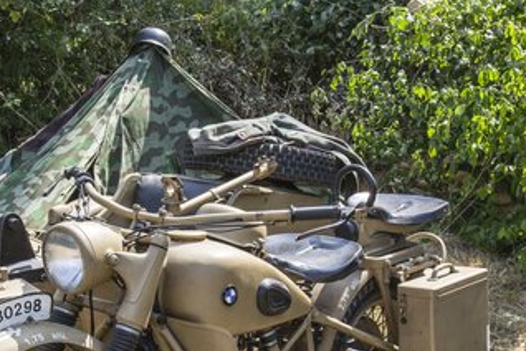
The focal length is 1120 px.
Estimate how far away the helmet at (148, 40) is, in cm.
637.5
